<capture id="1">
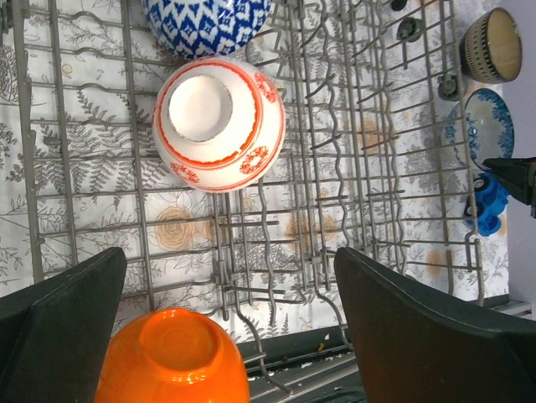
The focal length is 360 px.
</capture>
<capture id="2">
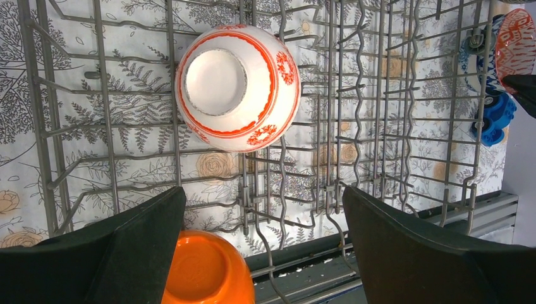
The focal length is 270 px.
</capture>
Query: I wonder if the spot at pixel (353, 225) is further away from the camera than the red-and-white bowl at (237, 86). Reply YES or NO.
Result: NO
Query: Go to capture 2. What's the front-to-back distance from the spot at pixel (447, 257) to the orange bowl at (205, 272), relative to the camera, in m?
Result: roughly 0.139 meters
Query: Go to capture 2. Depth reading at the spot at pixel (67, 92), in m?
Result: roughly 0.214 meters
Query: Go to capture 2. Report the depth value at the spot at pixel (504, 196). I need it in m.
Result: roughly 0.623 meters
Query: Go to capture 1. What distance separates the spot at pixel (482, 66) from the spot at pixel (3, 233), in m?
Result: roughly 0.652 meters
